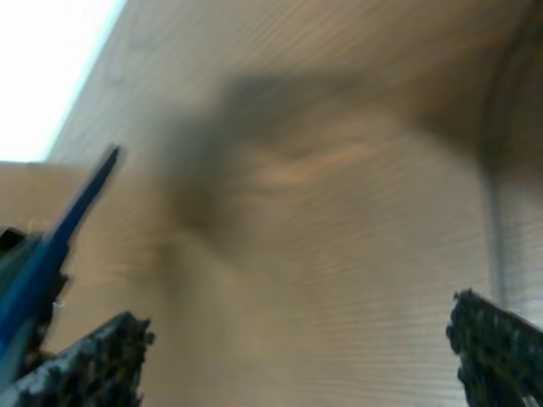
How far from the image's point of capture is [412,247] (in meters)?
0.182

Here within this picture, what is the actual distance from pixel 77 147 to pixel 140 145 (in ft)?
0.766

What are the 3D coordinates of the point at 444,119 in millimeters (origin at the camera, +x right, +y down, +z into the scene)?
(81, -40, 169)

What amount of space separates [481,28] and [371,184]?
0.287ft

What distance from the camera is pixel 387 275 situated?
19.2 centimetres

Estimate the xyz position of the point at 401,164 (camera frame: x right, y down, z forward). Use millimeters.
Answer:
(66, -20, 186)

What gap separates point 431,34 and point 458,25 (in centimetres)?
1.3

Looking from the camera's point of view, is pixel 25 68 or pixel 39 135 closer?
pixel 25 68

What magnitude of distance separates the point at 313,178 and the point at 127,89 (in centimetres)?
31.1

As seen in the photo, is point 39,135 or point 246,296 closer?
point 246,296

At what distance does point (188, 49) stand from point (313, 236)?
22.1 cm

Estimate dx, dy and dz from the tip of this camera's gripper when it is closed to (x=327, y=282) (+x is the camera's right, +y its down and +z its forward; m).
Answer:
(0.031, 0.013, 0.126)

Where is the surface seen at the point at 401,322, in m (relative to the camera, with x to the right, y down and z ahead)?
(0.067, 0.061, 0.186)

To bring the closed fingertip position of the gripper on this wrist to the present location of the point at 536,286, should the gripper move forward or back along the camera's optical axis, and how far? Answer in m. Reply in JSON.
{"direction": "forward", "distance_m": 0.048}

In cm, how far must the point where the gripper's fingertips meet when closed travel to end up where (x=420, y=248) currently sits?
11.0

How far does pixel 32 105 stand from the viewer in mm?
661

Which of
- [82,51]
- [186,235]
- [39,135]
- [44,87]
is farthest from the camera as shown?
[39,135]

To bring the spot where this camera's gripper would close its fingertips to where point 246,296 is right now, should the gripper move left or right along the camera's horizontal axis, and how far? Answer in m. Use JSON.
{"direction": "left", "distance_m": 0.022}

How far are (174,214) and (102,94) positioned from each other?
0.833 ft

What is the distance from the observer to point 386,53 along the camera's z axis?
0.626 feet

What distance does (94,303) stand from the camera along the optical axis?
523mm

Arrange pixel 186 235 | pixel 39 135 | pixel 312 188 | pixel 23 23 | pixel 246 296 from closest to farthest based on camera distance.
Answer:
pixel 312 188 → pixel 246 296 → pixel 186 235 → pixel 23 23 → pixel 39 135

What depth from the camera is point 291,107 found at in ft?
0.794

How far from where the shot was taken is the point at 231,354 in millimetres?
292

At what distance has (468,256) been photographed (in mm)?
162

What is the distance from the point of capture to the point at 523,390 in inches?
2.60

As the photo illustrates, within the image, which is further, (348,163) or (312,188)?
(312,188)
